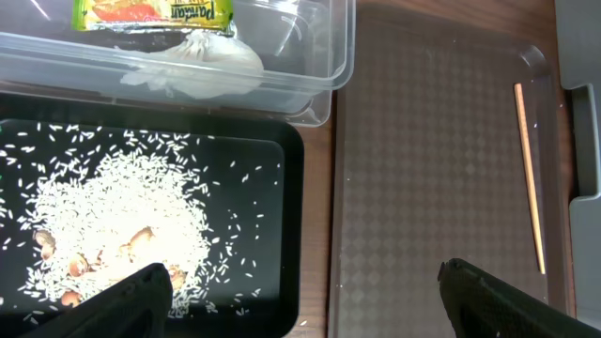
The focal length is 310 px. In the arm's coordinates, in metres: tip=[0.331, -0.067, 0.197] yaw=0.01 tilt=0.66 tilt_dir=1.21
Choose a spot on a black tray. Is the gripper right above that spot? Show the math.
Black tray: pixel (255, 142)
Spot straight below the gripper: (243, 236)
Error right in the picture ≈ 0.009 m
Error up in the picture ≈ 0.092 m
Picture right, in the arm's axes = (cos(yaw), sin(yaw)) = (cos(0.01), sin(0.01)) = (1.000, 0.010)
Picture up, in the arm's axes = (-sin(yaw), cos(yaw)) = (-0.010, 1.000)
Move = error right × picture right + error up × picture up = 0.009 × (1.000, 0.010) + 0.092 × (-0.010, 1.000) = (0.008, 0.092) m
Target = tip + move = (0.331, -0.067) + (0.008, 0.092) = (0.339, 0.025) m
Length of the move = √(0.008² + 0.092²) = 0.092 m
Lined up (within 0.02 m)? 0.092 ≥ 0.02, so no
